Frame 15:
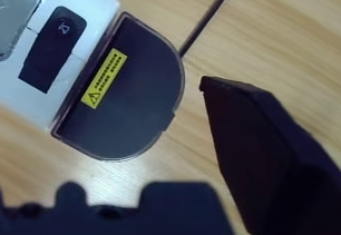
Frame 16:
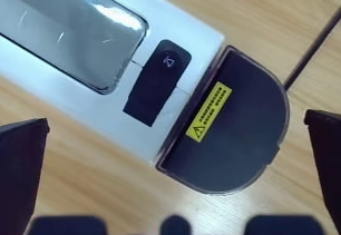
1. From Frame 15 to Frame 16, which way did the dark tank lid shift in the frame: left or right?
right
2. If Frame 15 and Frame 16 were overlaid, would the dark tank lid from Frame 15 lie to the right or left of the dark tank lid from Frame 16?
left
